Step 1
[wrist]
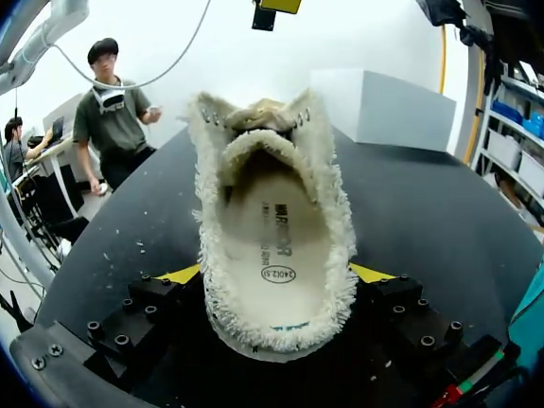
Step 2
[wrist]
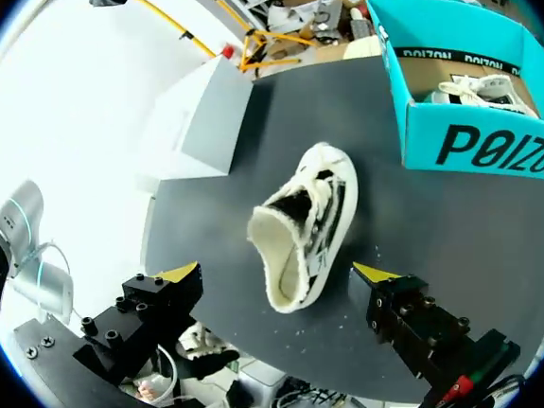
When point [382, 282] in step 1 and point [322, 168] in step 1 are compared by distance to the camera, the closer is point [382, 282] in step 1.
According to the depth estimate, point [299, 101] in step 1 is five inches from the camera.
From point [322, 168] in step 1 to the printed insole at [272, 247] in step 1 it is two inches.
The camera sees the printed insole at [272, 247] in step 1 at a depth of four inches.
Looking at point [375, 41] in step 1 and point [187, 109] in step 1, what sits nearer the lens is point [187, 109] in step 1.
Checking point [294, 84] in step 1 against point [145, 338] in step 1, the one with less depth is point [145, 338] in step 1.
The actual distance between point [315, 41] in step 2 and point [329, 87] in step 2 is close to fifty-eight inches.
